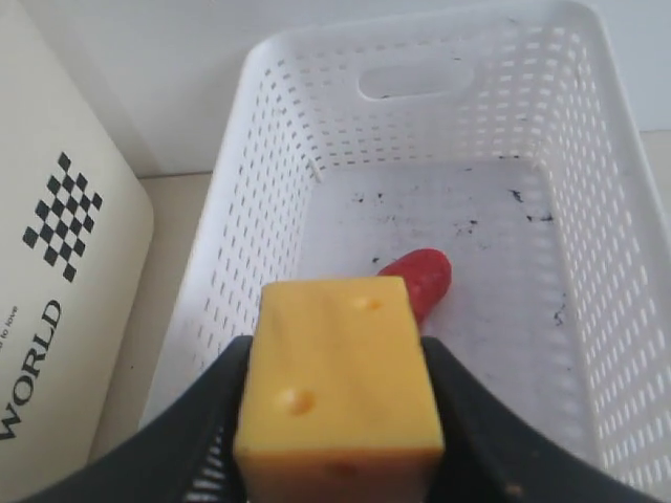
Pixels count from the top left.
How much distance separates the camera from the point at x=555, y=156? Reply in plain English. -> 249 millimetres or so.
Find the distance between the point at x=49, y=309 and the point at x=555, y=156. Reply in plain English. -> Close to 232 millimetres.
What's the distance between the point at x=498, y=418 and the point at x=65, y=64? Reply in plain English. -> Roughly 270 millimetres in a straight line.
